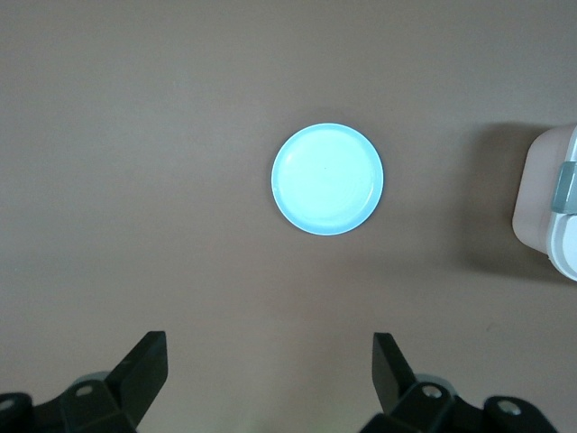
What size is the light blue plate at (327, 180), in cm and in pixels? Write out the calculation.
True size ≈ 18.6 cm
Edges: (271, 179), (383, 179)
Size in pixels = 383 − 271 = 112 px
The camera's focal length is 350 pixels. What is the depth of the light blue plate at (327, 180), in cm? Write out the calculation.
Distance from the camera = focal length × true size / size in pixels = 350 × 18.6 / 112 = 58.1 cm
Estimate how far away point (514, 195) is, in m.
0.59
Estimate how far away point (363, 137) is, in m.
0.57
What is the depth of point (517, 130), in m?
0.57
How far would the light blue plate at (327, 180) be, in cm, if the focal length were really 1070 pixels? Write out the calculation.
Distance from the camera = focal length × true size / size in pixels = 1070 × 18.6 / 112 = 177.7 cm
